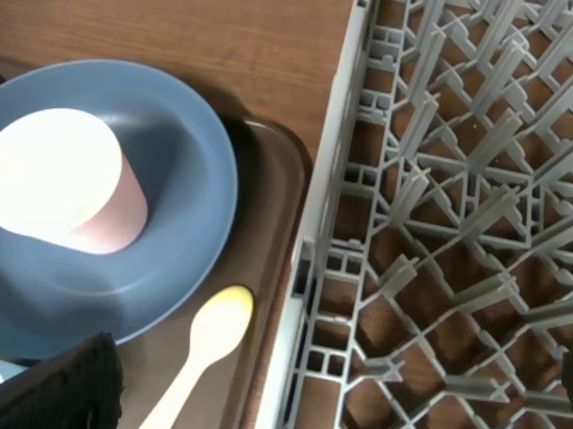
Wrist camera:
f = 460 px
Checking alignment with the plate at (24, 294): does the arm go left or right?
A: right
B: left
B: left
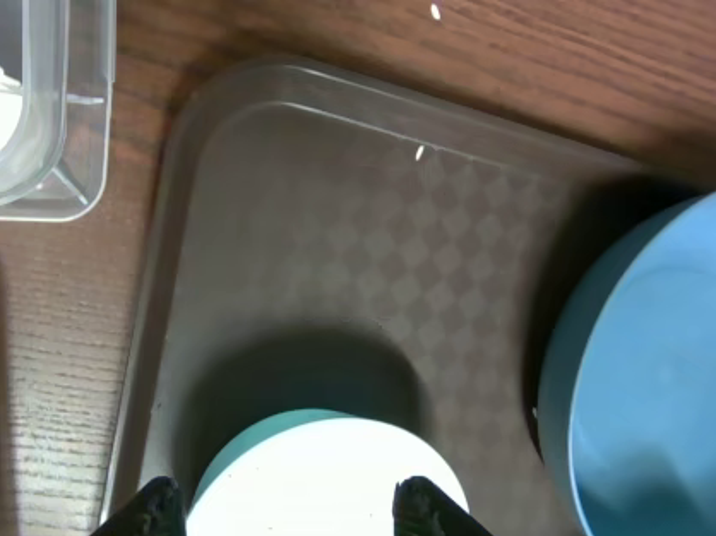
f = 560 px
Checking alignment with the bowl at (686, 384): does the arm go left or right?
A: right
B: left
A: right
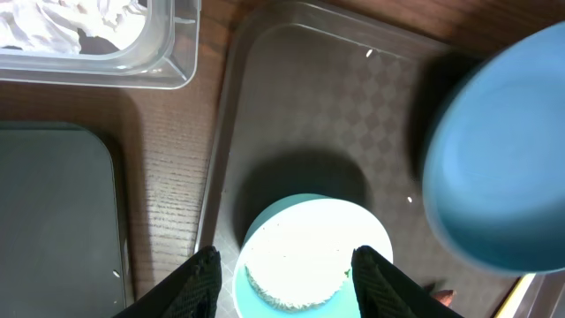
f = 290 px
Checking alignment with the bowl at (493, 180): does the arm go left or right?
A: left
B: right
B: right
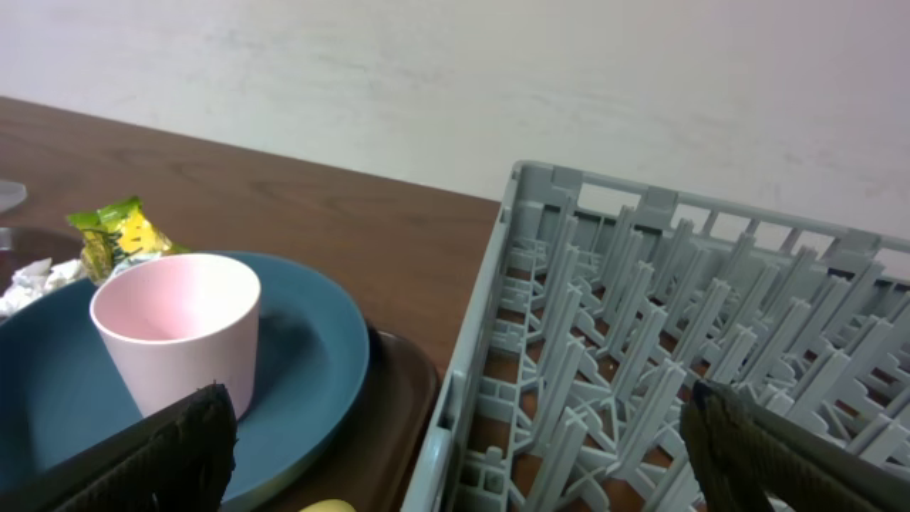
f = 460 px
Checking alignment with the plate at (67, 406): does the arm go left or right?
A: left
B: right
A: left
